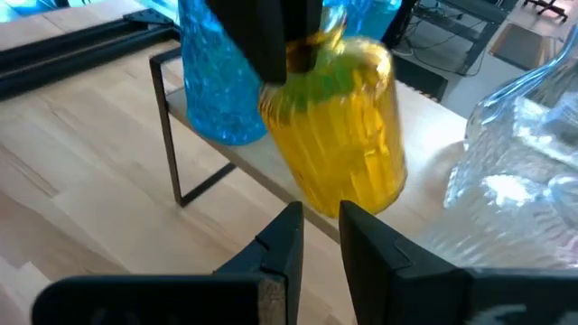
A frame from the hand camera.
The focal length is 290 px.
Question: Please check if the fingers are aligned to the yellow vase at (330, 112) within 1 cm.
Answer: No.

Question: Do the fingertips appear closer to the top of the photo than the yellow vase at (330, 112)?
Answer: No.

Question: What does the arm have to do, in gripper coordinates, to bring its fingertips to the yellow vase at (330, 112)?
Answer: Right 0.3 cm; up 3.4 cm; forward 1.5 cm.

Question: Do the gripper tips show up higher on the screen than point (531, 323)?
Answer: Yes.

